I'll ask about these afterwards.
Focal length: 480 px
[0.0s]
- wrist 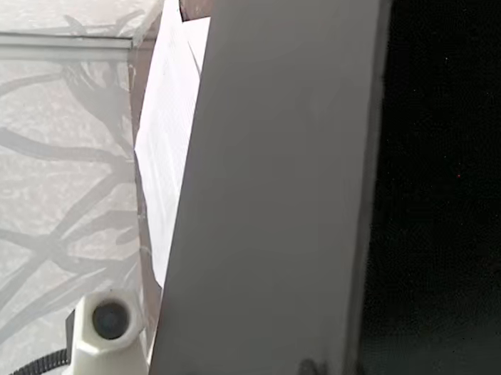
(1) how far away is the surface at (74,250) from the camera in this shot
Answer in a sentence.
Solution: I'd estimate 83.8 centimetres.
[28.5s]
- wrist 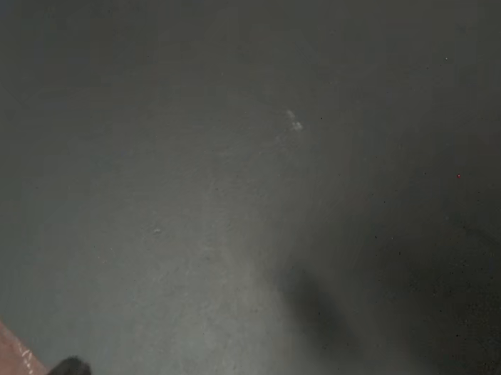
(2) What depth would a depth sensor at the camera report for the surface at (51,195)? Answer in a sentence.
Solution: The camera is 18.2 centimetres from the surface at (51,195).
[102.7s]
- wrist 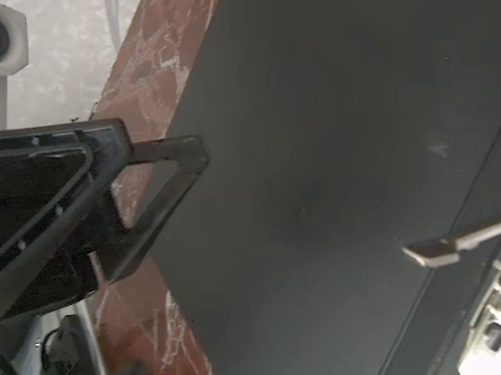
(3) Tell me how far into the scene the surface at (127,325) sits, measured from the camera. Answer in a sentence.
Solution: It's 39.9 centimetres away.
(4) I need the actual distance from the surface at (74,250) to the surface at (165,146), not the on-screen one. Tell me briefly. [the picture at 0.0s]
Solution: roughly 32.3 centimetres
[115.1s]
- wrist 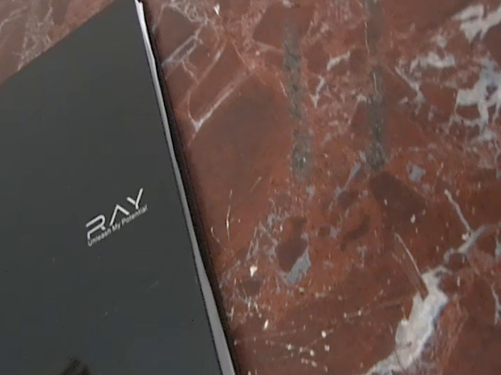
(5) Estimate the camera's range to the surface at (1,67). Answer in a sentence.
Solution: It's roughly 41.7 centimetres from the lens.
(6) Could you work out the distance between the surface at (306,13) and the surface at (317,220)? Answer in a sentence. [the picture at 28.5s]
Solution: I get 5.8 centimetres.
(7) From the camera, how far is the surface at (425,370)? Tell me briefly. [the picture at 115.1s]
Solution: About 20.0 centimetres from the camera.
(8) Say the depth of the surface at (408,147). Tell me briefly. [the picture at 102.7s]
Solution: Somewhere near 20.9 centimetres.
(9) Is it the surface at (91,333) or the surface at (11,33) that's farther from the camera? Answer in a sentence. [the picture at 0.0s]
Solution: The surface at (11,33) is farther.
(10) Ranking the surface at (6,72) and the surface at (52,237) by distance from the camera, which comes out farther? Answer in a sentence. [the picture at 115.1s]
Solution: I'd go with the surface at (6,72).
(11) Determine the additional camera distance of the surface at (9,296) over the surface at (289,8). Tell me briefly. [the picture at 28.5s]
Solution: About 4.7 centimetres further away.
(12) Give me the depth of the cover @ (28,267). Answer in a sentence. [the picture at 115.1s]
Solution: I'd estimate 33.1 centimetres.
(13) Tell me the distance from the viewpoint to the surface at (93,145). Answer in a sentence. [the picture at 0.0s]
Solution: The surface at (93,145) sits about 84.1 centimetres away.
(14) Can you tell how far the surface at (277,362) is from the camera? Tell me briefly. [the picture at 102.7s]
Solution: 26.5 centimetres or so.
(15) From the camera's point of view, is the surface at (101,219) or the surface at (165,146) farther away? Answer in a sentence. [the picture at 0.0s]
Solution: The surface at (101,219) is more distant.
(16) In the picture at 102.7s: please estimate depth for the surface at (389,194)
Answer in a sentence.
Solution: It's about 21.6 centimetres away.
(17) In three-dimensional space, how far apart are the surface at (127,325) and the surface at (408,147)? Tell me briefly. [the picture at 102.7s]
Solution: Just about 27.1 centimetres.
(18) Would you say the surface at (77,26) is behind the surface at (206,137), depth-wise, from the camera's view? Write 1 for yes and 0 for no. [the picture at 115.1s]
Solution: 1
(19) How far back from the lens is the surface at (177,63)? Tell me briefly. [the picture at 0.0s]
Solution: About 52.5 centimetres.
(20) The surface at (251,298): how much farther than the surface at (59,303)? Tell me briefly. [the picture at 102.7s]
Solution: Looks like 5.1 centimetres.
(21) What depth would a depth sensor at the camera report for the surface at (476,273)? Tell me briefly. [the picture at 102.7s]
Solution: Estimated at 18.2 centimetres.
